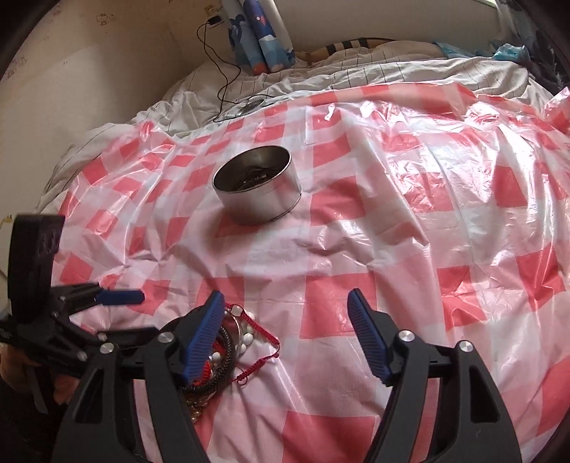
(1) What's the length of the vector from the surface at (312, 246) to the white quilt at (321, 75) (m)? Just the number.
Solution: 0.664
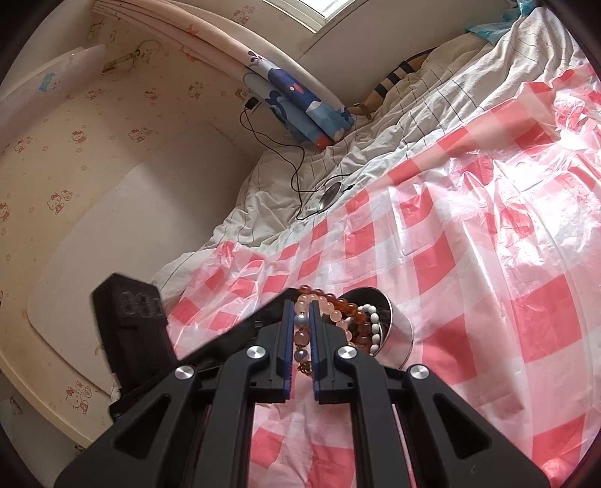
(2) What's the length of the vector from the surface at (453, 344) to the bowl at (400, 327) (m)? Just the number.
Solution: 0.055
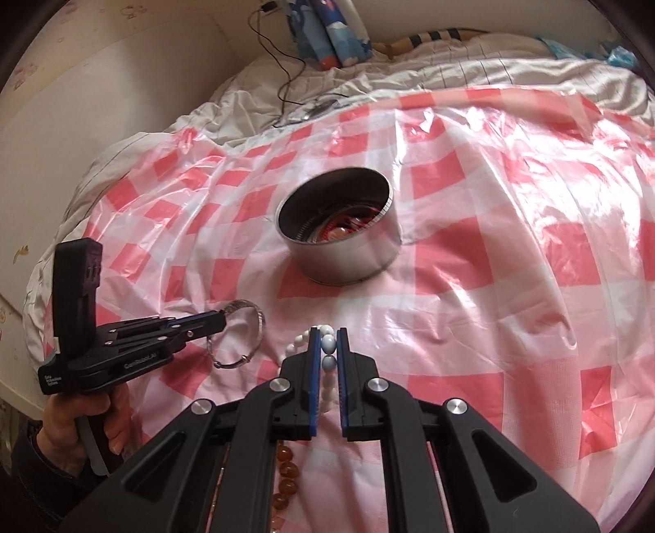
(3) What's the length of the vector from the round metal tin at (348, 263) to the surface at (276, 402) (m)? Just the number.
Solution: 0.125
